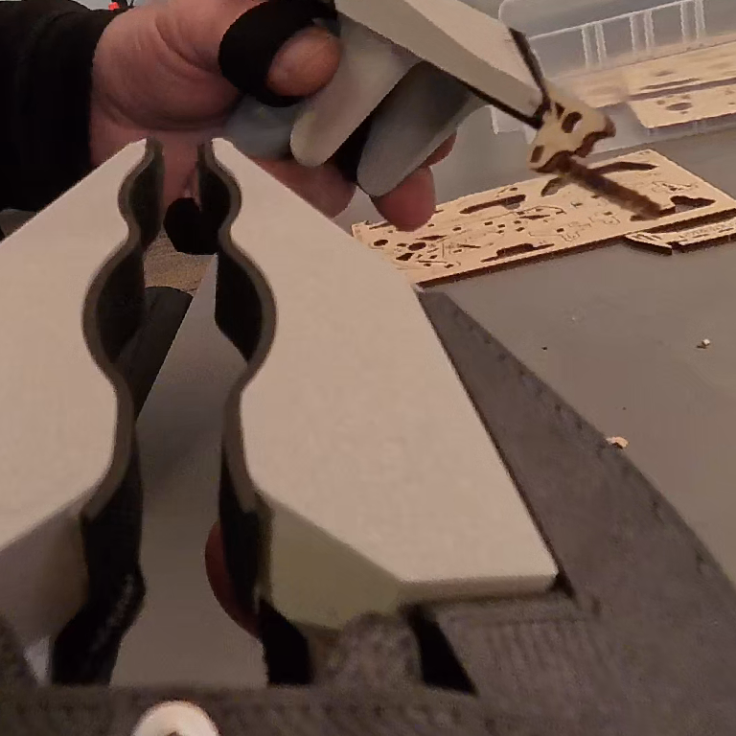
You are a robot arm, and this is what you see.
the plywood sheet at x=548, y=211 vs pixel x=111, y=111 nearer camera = pixel x=111, y=111
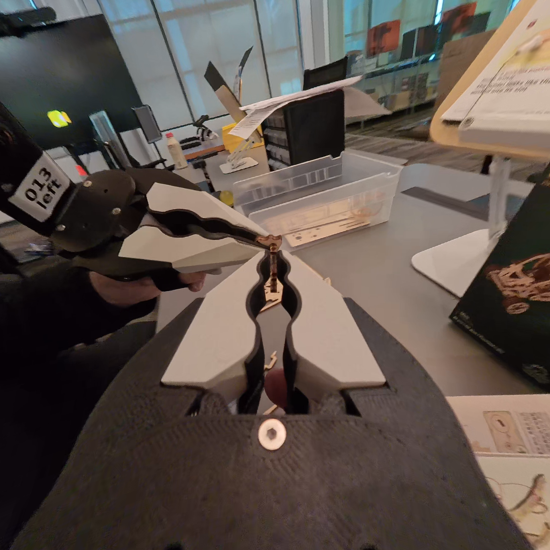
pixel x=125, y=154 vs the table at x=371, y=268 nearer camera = the table at x=371, y=268
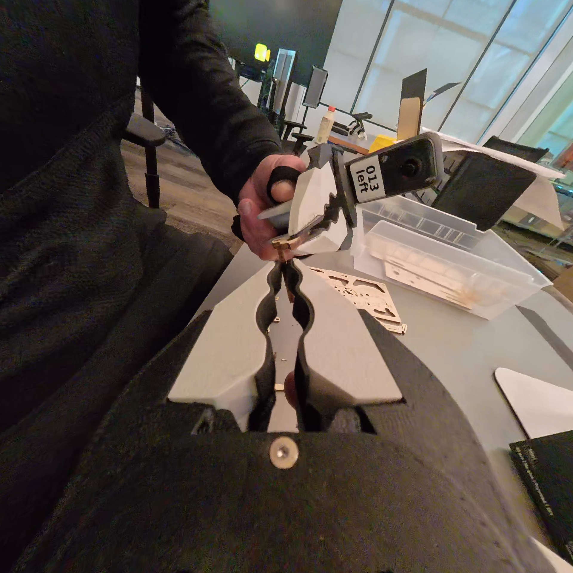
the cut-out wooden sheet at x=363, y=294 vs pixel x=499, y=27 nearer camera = the cut-out wooden sheet at x=363, y=294
